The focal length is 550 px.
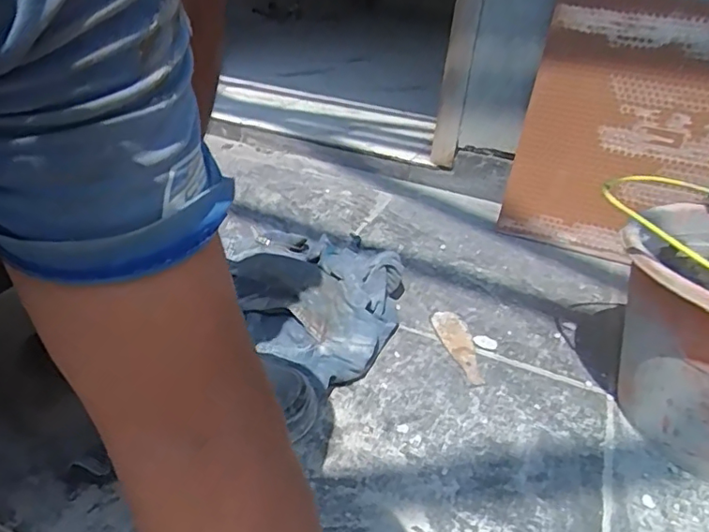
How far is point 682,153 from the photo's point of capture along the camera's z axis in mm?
815

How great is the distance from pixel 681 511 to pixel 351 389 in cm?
32.1

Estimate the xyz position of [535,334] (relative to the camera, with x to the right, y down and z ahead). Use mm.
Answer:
(229, 87, 691)

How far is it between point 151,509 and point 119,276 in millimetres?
118

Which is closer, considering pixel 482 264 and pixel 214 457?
pixel 214 457

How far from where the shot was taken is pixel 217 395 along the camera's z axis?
25.3cm

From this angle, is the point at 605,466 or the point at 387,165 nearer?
the point at 605,466

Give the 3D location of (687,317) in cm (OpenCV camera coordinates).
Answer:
(27.4, 4.3, 45.0)

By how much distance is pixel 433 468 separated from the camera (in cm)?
50.1

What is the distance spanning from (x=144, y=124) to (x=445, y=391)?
472 mm

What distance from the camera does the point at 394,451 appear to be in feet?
1.694

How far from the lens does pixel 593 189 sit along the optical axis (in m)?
0.874

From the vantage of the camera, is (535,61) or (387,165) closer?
(535,61)

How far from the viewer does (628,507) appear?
484mm

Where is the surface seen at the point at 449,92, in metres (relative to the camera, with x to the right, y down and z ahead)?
(0.191, -0.349, 1.098)

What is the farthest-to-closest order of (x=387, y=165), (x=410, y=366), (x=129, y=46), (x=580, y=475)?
(x=387, y=165), (x=410, y=366), (x=580, y=475), (x=129, y=46)

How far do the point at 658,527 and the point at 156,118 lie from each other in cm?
51.2

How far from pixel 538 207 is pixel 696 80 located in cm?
29.0

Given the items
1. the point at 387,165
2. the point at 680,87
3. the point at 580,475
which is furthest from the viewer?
the point at 387,165

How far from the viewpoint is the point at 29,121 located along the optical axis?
173mm

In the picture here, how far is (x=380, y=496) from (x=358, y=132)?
0.916 metres

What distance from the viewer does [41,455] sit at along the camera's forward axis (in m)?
0.477

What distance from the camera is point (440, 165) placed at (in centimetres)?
108.0
